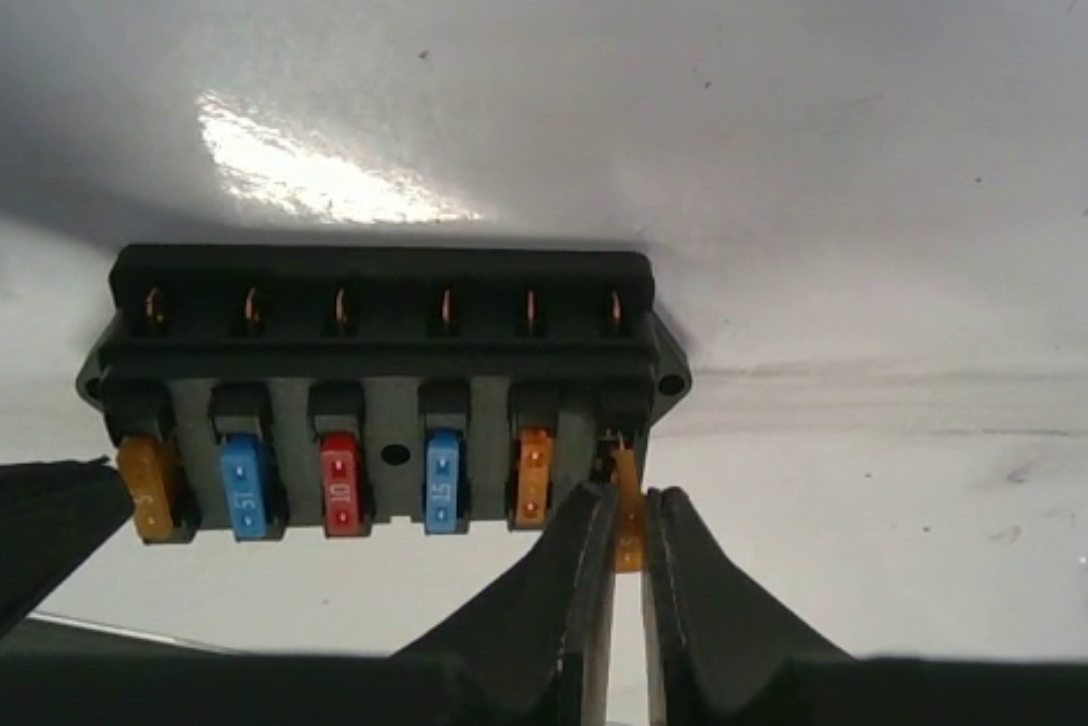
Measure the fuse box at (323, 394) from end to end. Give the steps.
Physical size ≈ 11.2 cm
Edge pixels: (81, 394), (683, 394)
Size in the image = 683 - 81 = 602 px
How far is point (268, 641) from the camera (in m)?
0.235
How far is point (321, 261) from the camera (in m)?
0.161
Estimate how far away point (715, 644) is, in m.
0.081
